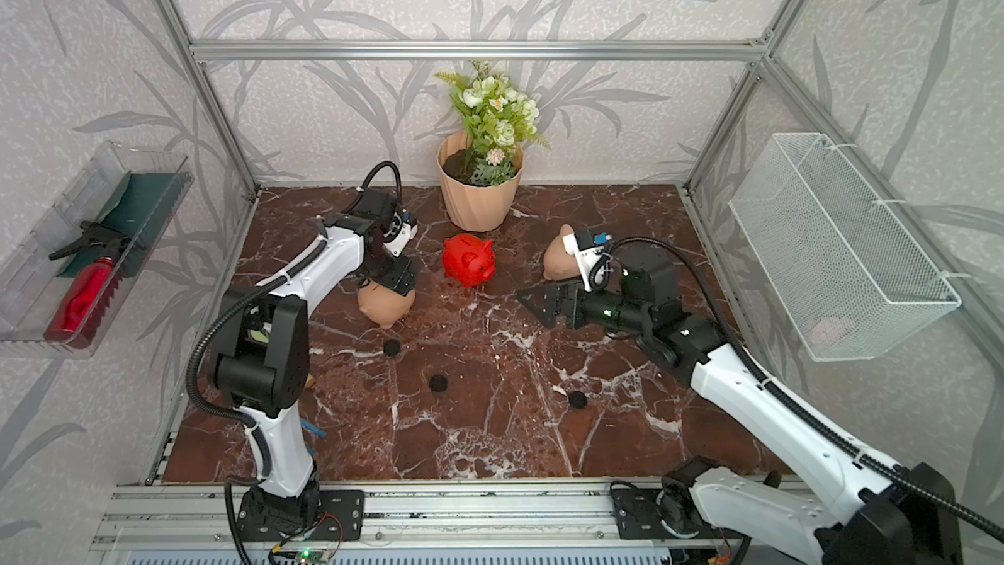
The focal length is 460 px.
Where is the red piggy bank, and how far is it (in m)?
(468, 260), 0.956 m
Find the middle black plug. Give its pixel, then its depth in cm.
(438, 383), 89.9 cm
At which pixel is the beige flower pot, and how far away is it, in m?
(480, 187), 0.977 m
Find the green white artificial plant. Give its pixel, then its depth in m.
(493, 117), 0.932 m
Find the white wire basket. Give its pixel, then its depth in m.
(845, 264), 0.647 m
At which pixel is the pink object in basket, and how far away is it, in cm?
(823, 334), 72.6 cm
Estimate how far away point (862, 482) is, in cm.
41.3
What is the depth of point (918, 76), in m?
0.679
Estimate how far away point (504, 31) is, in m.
0.955
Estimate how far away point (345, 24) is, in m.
0.940
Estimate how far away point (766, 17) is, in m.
0.930
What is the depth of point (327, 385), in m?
0.889
